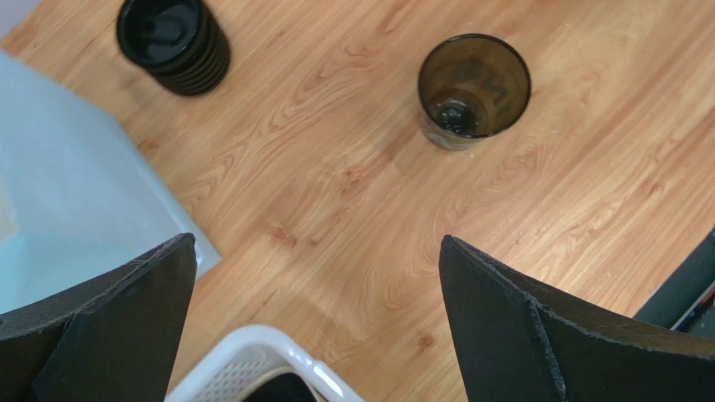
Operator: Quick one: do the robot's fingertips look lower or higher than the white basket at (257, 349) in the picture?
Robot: higher
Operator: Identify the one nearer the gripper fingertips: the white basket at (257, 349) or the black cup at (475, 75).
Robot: the white basket
